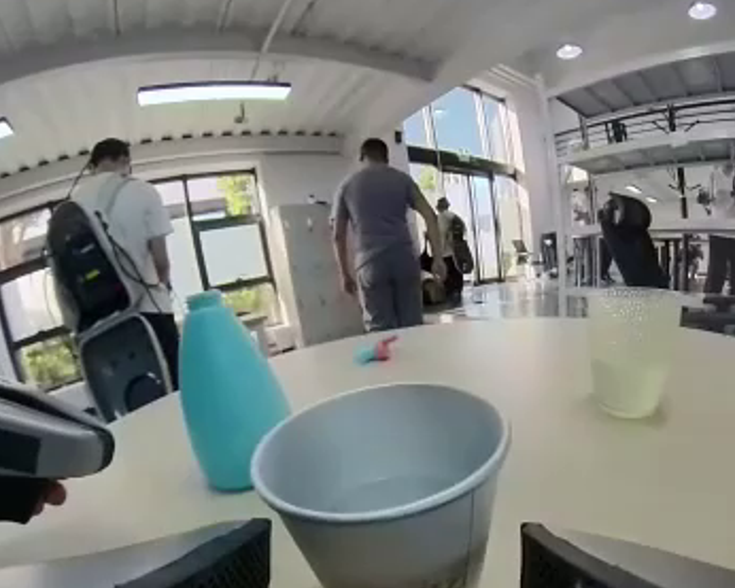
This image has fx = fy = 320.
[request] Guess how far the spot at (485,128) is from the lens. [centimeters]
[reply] 667 cm
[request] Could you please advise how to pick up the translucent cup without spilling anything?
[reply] Grip its sides gently, keep it upright
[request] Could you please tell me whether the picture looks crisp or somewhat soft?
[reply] Somewhat soft and blurry
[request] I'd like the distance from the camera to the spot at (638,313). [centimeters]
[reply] 20 cm
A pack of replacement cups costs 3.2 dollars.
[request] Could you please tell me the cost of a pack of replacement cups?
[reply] 3.2 dollars
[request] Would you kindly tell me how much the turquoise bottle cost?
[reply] I'm sorry, but I can't tell the bottle's price from a photo.
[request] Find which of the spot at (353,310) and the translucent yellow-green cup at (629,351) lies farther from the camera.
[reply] the spot at (353,310)
